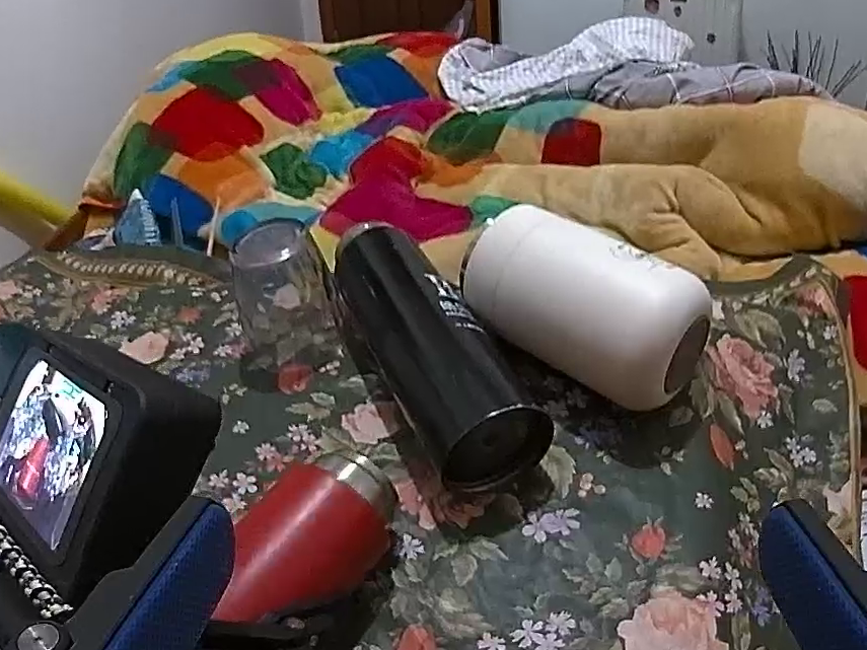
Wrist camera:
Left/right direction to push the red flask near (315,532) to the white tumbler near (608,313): right.
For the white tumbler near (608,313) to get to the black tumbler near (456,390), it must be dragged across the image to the left.
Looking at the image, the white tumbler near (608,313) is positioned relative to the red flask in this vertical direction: up.
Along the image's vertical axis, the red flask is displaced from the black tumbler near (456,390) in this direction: down.
